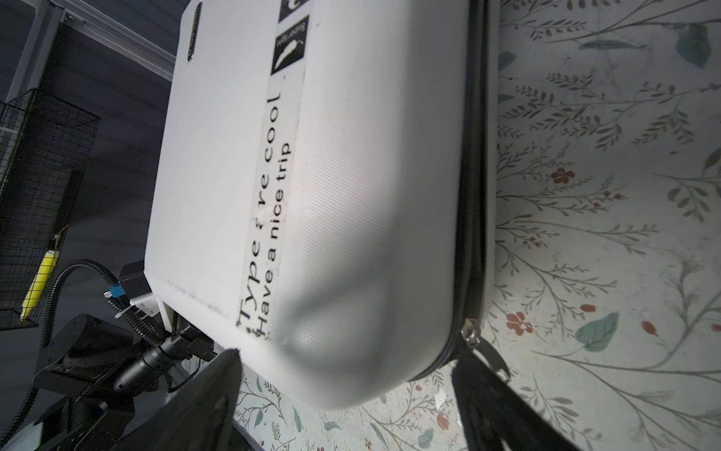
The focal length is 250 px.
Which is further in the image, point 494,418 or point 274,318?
point 274,318

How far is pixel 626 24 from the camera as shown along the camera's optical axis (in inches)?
8.32

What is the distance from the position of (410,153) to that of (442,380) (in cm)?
24.5

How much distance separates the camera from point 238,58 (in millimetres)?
156

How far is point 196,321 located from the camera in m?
0.15

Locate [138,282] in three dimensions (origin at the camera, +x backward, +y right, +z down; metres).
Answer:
(-0.290, -0.240, 0.067)

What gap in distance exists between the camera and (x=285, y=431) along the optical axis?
37.6 cm

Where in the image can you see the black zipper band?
(468,195)

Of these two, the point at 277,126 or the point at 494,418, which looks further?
the point at 277,126

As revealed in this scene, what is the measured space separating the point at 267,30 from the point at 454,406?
31.6 centimetres

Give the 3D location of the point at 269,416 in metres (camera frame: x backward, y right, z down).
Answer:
(-0.405, -0.125, 0.294)

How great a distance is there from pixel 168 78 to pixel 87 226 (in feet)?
1.34

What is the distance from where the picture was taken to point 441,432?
9.60 inches

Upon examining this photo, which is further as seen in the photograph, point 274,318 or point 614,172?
point 614,172

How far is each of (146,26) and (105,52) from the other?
11.1 centimetres

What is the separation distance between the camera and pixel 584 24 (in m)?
0.23

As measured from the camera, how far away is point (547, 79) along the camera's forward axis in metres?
0.24

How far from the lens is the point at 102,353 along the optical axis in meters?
0.30
